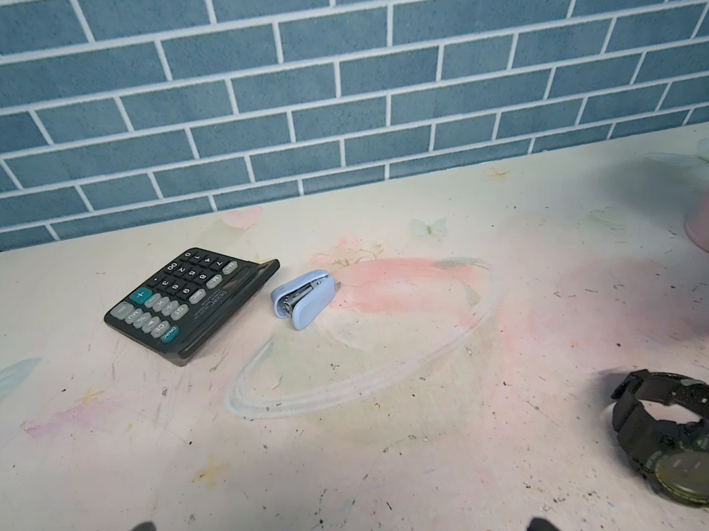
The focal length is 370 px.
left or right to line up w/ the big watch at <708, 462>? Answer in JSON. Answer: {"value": "right"}
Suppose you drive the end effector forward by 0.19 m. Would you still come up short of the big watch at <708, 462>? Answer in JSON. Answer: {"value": false}
